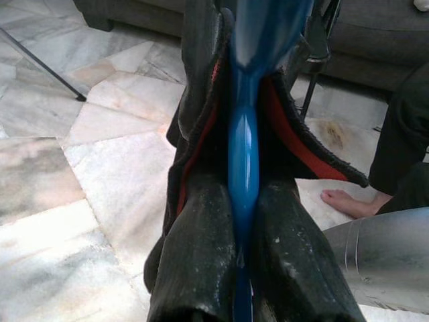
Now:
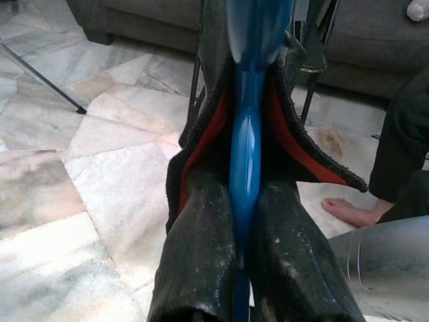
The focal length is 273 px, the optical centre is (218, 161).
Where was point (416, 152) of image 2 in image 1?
[417, 145]
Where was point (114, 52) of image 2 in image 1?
[115, 39]
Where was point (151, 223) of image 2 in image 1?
[151, 211]
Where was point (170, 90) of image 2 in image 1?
[171, 79]
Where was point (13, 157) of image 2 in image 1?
[13, 144]
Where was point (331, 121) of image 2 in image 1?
[333, 113]
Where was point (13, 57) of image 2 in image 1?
[11, 41]
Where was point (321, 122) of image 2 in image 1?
[322, 114]
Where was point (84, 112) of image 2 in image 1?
[84, 99]
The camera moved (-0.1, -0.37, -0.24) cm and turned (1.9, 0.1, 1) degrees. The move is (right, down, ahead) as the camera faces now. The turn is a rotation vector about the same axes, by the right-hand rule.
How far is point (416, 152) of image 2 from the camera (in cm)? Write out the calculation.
In image 1: (417, 145)
Lens distortion: small
Without the rotation = (417, 145) rotated by (-1.9, -0.1, -1) degrees = (416, 151)
Shift in y = 151 - 152 = -1 px, too small to triangulate
Depth by eye: about 67.1 cm
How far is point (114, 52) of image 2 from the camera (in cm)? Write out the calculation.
In image 1: (115, 39)
Lens distortion: small
Without the rotation = (115, 39) rotated by (-1.9, -0.1, -1) degrees = (114, 51)
Shift in y = 51 - 52 = -1 px, too small to triangulate
Depth by eye: about 139.2 cm
